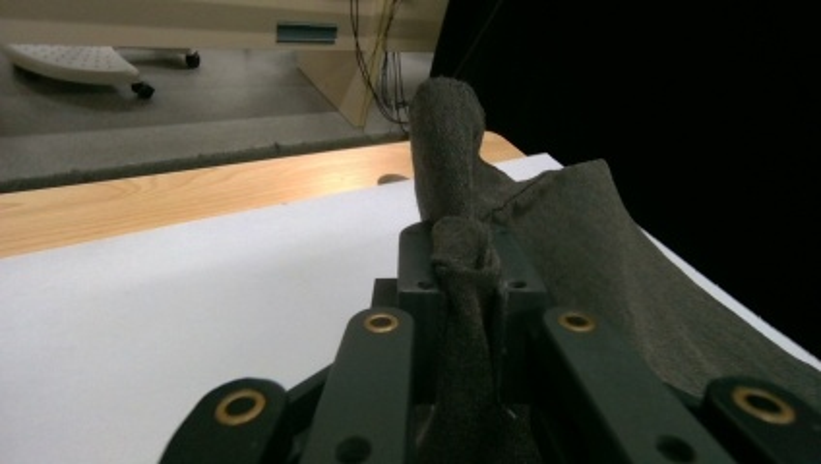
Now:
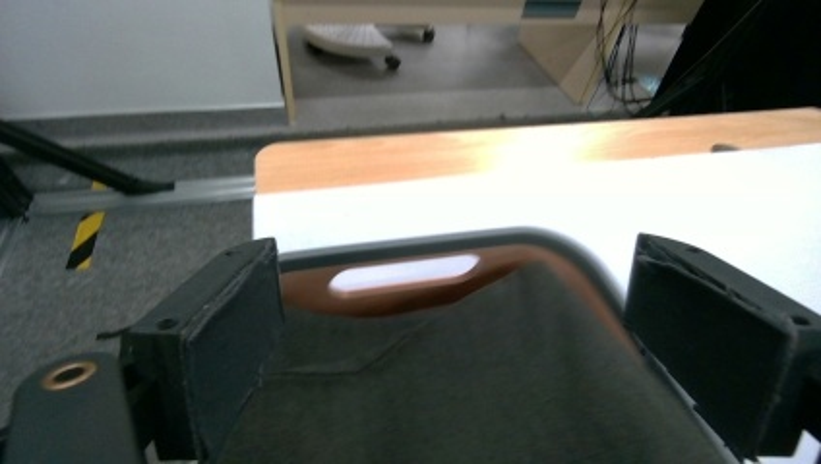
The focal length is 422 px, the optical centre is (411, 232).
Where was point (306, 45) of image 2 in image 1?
[15, 70]
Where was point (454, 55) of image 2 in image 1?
[224, 81]
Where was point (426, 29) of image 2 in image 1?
[188, 54]
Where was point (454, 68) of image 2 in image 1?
[223, 95]
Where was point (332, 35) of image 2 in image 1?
[48, 58]
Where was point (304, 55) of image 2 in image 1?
[13, 82]
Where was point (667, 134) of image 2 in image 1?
[332, 169]
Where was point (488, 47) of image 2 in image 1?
[265, 72]
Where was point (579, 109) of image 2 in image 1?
[359, 133]
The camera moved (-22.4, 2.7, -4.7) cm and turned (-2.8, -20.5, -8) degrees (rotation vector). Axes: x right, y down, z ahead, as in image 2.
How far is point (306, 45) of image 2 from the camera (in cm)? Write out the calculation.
In image 1: (15, 70)
Lens distortion: small
With the camera's turn undone = (15, 70) rotated by (2.8, 20.5, 8) degrees = (250, 48)
Shift in x = 250 − 306 = -56 px
Pixels from centre = 250 − 411 = -161 px
Depth = (focal length × move right − pixels from centre × move ahead) ÷ shift = (422 × (-22.4) − (-161) × (-4.7)) ÷ (-56) = (-9452.8 − 756.7) ÷ (-56) = -10209.5 ÷ (-56) = 182.3 cm
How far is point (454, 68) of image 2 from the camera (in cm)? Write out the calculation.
In image 1: (223, 95)
Lens distortion: small
With the camera's turn undone = (223, 95) rotated by (2.8, 20.5, 8) degrees = (403, 70)
Shift in x = 403 − 454 = -51 px
Pixels from centre = 403 − 411 = -8 px
Depth = (focal length × move right − pixels from centre × move ahead) ÷ shift = (422 × (-22.4) − (-8) × (-4.7)) ÷ (-51) = (-9452.8 − 37.6) ÷ (-51) = -9490.4 ÷ (-51) = 186.1 cm
